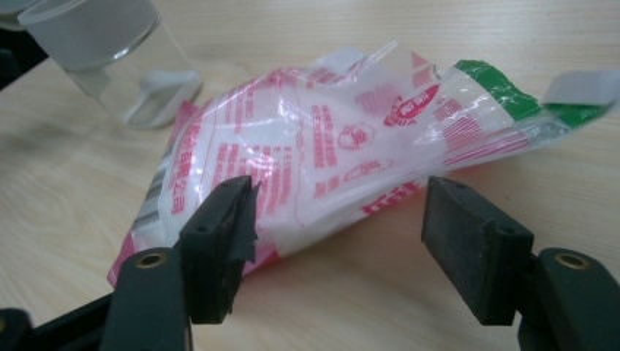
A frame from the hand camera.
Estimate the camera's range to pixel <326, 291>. 144 mm or so.
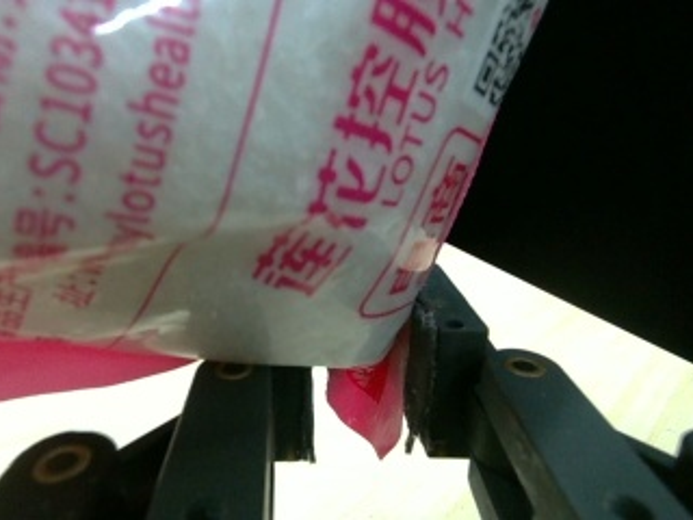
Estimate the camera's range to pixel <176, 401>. 181 mm or so.
